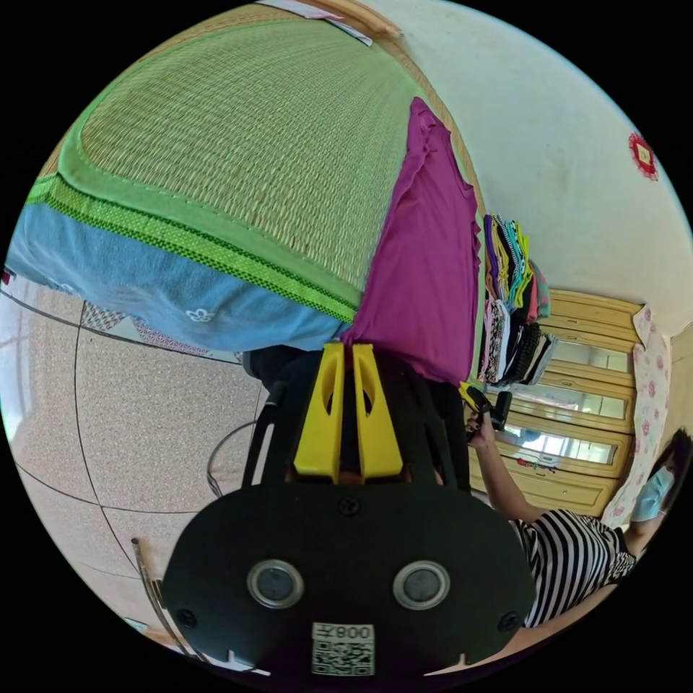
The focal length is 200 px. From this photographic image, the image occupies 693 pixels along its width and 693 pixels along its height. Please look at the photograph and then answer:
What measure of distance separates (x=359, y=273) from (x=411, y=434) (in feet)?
0.487

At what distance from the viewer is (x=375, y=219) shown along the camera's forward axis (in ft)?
0.621

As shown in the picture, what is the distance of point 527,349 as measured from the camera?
45.49 inches

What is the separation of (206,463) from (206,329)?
2.542 ft

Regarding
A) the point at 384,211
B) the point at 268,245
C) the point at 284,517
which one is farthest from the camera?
the point at 384,211

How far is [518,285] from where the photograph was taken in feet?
2.671

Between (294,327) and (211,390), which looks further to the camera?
(211,390)

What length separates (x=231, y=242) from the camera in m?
0.096

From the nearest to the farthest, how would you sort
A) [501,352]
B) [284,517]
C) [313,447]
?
[284,517] < [313,447] < [501,352]

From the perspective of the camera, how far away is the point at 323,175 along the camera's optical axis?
134 millimetres

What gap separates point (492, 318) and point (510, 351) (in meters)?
0.564

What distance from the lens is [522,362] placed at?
1171 millimetres

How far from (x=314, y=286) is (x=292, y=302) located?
0.89 inches

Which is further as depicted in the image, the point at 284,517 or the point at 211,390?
the point at 211,390

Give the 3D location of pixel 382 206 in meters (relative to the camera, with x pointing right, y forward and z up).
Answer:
(0.038, 0.197, 0.168)

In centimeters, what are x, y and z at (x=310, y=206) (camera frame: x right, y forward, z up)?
(-3.0, 13.0, 11.1)

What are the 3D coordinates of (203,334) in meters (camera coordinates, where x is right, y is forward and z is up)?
(-0.145, 0.173, 0.018)

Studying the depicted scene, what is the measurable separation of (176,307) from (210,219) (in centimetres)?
8.1

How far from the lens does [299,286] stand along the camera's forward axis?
0.136 m

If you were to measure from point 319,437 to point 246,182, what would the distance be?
14.9 cm

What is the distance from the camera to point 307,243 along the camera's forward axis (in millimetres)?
133

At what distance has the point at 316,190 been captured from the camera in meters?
0.131

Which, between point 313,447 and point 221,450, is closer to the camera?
point 313,447
